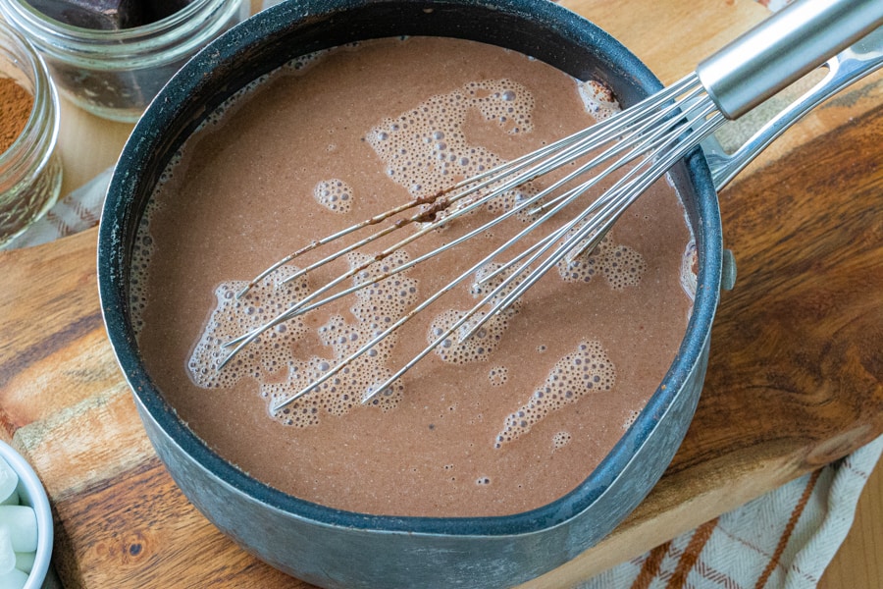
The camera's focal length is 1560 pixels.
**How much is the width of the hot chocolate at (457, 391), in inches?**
I'd say 6.1 in.

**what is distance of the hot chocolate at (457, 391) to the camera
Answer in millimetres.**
The hot chocolate at (457, 391) sits about 441 mm away.

